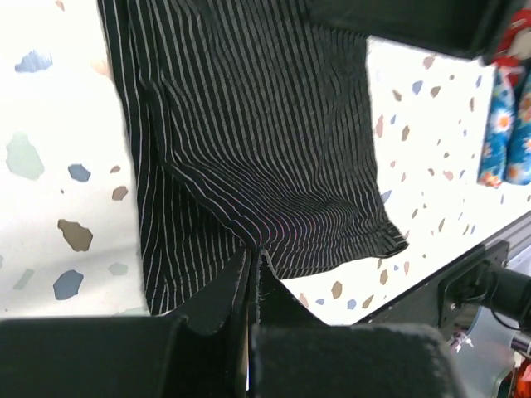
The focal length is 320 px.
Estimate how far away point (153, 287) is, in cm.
18.3
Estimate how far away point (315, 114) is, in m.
0.21
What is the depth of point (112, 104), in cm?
15.3
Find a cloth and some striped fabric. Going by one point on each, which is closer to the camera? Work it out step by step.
Cloth: pixel (500, 122), depth ≈ 38.1 cm
Striped fabric: pixel (244, 95), depth ≈ 18.3 cm
Depths: 18.3 < 38.1
Closer to the camera: striped fabric
